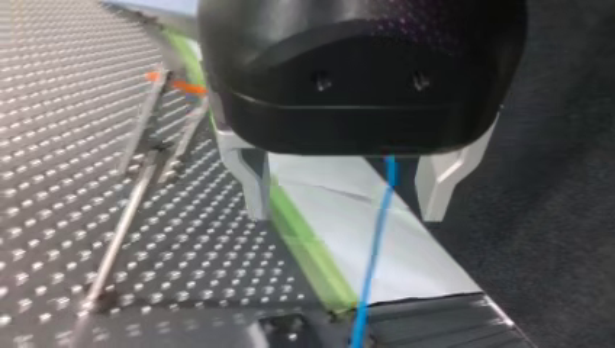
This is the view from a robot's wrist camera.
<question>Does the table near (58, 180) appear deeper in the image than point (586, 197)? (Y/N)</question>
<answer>N</answer>
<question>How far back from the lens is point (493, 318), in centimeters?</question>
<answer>58.6 cm</answer>
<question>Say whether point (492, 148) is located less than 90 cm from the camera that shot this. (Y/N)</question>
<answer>Y</answer>
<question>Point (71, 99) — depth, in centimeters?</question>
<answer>45.4 cm</answer>
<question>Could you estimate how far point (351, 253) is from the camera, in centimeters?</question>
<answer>50.8 cm</answer>
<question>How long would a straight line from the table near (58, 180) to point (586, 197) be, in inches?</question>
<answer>23.5 in</answer>
